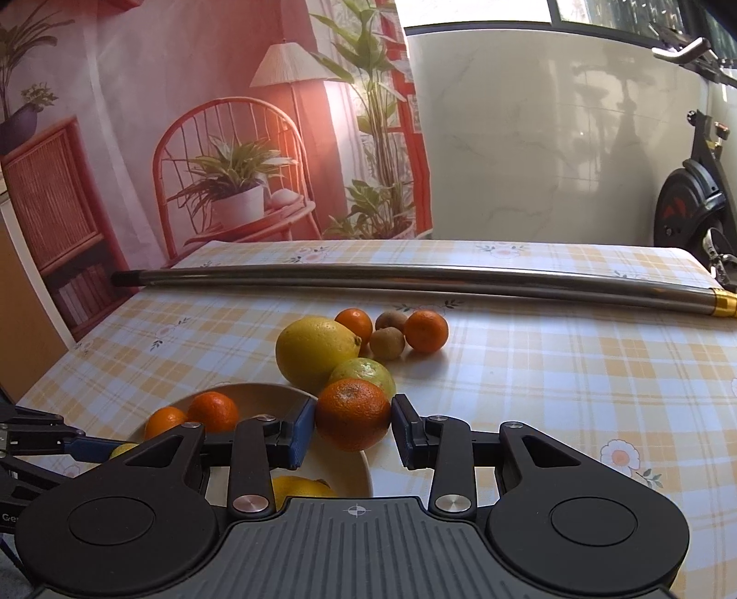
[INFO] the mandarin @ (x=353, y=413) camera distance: 12 cm
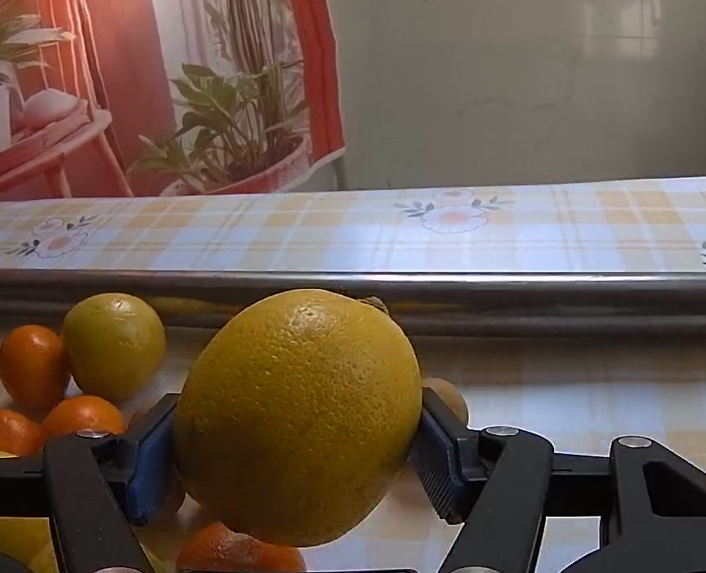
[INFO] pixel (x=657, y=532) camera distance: 7 cm
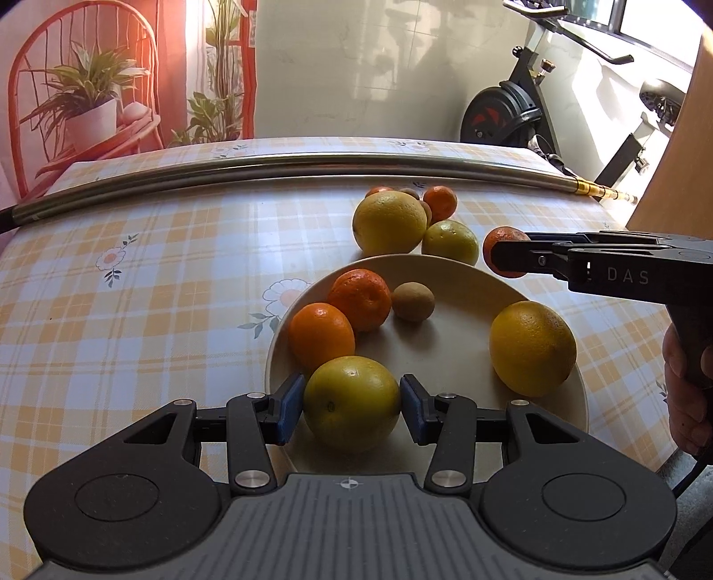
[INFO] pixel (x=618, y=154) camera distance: 65 cm
